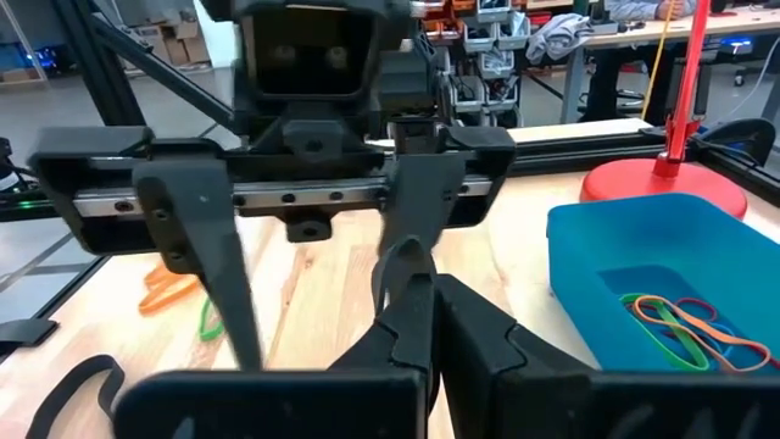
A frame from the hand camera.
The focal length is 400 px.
The TCP must translate sideways to align with the small shallow teal-blue plastic bin at (659, 244), by 221 millimeters right.
The forward offset of the small shallow teal-blue plastic bin at (659, 244) from the gripper's fingertips along the approach axis is 216 millimeters.
